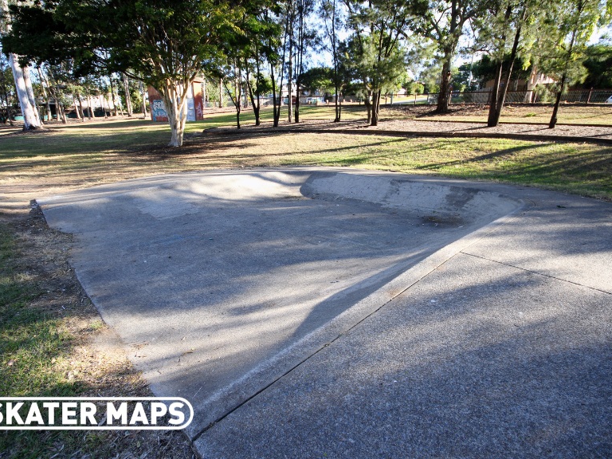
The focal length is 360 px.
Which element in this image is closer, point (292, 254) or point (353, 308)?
point (353, 308)

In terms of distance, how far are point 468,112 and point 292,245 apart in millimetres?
24315

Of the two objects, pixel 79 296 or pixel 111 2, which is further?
pixel 111 2

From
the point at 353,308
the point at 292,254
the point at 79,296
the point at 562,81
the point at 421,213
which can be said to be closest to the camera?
the point at 353,308

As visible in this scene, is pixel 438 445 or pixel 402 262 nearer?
pixel 438 445

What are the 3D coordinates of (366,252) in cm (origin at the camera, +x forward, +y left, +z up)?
(645, -109, -41)

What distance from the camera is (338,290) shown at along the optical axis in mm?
4741

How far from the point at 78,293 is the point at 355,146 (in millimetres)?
14674

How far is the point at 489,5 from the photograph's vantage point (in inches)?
686

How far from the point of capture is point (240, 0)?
1733 centimetres

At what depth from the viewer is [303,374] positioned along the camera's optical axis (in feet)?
9.22

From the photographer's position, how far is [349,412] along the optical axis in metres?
2.47

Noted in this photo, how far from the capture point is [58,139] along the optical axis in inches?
1087

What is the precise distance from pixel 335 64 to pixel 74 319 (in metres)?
24.5

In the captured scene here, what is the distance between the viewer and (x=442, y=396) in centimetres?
256

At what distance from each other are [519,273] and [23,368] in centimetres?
516

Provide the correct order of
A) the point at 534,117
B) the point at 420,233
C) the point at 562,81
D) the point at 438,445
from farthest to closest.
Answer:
the point at 534,117
the point at 562,81
the point at 420,233
the point at 438,445

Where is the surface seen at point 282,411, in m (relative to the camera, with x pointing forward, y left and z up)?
(2.49, 0.16, -1.26)

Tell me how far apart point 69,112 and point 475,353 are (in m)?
95.3

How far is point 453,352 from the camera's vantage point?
2995 mm

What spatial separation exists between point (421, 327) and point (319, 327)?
93 centimetres

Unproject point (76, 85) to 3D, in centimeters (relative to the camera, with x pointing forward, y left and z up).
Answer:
(5013, 3231, 2020)

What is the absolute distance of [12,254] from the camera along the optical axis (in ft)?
18.5
